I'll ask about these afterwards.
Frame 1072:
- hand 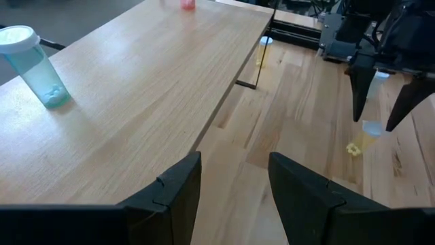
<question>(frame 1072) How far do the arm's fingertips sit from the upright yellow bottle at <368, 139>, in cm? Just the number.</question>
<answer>29.1</answer>
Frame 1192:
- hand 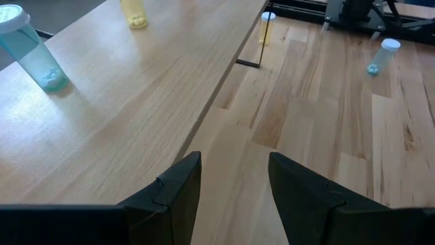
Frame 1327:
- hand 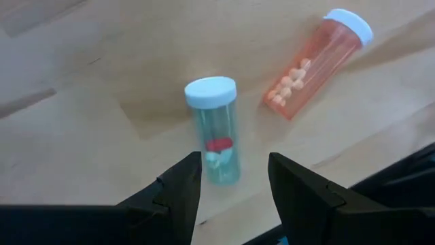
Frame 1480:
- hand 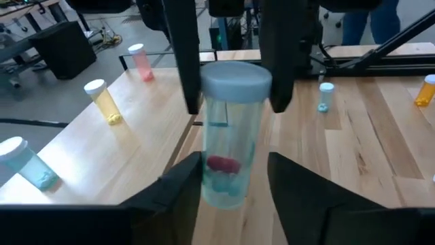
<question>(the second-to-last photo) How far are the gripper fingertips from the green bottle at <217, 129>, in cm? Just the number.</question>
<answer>3.7</answer>
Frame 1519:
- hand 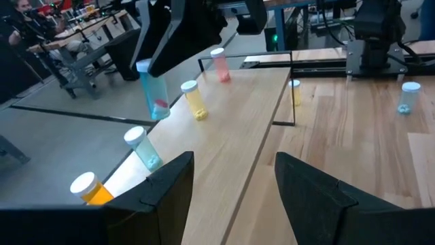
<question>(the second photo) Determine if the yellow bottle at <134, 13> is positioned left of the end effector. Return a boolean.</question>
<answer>true</answer>
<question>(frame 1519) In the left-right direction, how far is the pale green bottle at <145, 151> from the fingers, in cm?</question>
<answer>left by 10.7</answer>
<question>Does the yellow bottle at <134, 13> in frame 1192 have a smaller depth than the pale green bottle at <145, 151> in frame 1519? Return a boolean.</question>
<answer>true</answer>
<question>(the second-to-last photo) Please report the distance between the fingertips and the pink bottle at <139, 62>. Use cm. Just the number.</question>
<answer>34.0</answer>
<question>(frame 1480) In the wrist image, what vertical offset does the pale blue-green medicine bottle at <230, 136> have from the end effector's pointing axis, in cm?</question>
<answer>up by 1.7</answer>
